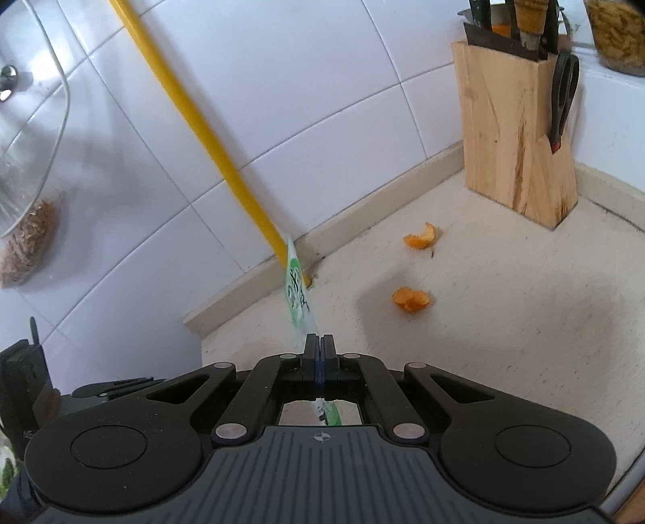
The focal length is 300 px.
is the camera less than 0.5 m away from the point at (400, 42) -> yes
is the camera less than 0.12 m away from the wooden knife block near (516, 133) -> no
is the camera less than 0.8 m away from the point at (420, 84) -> yes
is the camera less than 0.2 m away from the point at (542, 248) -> no
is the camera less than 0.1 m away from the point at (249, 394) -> yes
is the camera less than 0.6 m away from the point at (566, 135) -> yes
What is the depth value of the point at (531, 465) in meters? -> Relative to the camera, the point at (531, 465) sits at a depth of 0.039 m.
